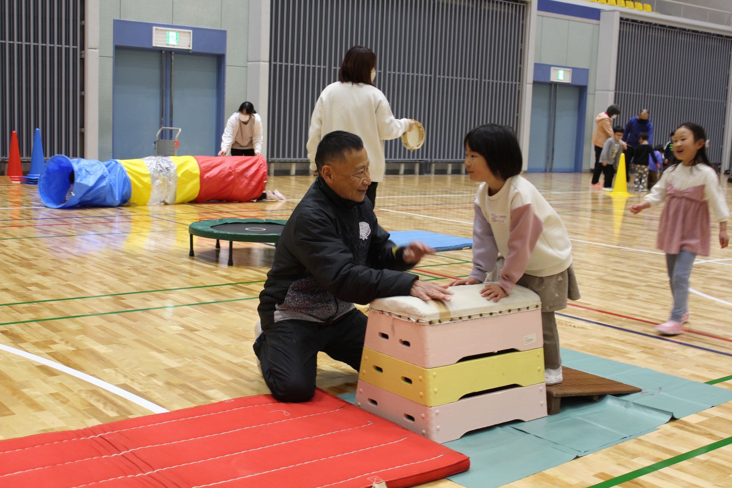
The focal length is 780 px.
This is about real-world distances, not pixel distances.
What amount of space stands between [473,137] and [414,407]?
1059 mm

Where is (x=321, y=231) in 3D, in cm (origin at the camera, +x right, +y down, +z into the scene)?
(-17, -5, 303)

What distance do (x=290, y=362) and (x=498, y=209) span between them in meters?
1.02

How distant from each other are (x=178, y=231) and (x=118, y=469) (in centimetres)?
552

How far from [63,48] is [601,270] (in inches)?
417

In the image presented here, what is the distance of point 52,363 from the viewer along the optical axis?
11.3 ft

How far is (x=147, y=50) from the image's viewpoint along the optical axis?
47.3 ft

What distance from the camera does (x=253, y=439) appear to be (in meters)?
2.64

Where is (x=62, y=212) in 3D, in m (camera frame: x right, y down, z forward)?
(-3.45, -0.36, 8.81)

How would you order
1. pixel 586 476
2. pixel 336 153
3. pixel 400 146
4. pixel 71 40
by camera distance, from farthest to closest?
pixel 400 146 > pixel 71 40 > pixel 336 153 > pixel 586 476

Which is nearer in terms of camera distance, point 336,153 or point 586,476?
point 586,476

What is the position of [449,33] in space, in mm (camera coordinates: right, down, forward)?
(1954, -4947, 18219)

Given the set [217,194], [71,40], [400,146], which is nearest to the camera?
[217,194]

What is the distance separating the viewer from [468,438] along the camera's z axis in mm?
2816

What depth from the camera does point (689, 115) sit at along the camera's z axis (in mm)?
23141

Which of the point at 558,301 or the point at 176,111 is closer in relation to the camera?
the point at 558,301

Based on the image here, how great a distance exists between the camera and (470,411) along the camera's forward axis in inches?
112

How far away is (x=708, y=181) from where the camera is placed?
14.1 feet

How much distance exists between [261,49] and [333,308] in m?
12.7

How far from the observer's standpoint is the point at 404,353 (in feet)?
9.26

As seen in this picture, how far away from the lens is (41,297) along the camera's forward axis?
184 inches

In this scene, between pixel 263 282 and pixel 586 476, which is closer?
pixel 586 476

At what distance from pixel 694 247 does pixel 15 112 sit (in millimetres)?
11771
